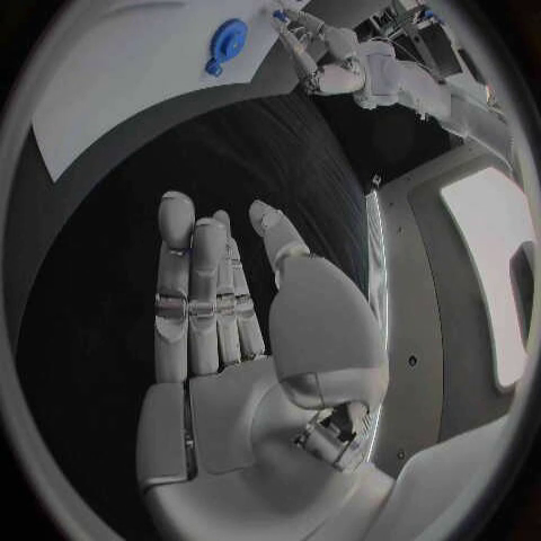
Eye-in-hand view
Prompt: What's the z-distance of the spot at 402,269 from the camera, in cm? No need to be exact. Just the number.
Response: 144

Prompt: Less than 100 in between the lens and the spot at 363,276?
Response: yes

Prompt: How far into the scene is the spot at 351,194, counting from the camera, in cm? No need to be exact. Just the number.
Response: 193

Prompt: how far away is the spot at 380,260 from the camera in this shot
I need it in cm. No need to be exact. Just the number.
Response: 183

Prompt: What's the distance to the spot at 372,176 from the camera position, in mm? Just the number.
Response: 2275

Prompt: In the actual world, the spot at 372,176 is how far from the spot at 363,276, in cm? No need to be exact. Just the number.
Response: 182

